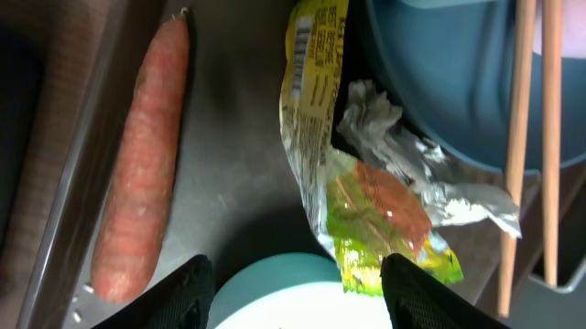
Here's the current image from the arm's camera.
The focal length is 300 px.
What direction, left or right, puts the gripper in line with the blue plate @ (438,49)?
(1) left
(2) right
(2)
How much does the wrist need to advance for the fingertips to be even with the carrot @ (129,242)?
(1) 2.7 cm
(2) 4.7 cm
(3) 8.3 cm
(1)
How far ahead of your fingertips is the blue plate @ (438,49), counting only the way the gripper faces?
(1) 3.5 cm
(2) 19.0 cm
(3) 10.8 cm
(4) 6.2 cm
(3)
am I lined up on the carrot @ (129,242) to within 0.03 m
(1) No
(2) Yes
(1)
